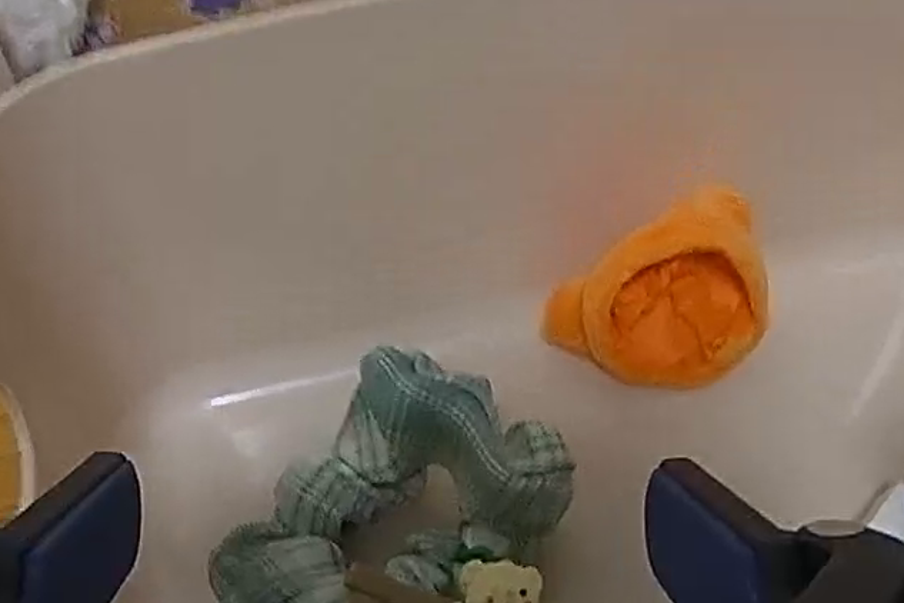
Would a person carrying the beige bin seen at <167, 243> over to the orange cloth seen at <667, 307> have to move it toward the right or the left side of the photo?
right
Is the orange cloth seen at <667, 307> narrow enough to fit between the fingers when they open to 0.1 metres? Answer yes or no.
yes
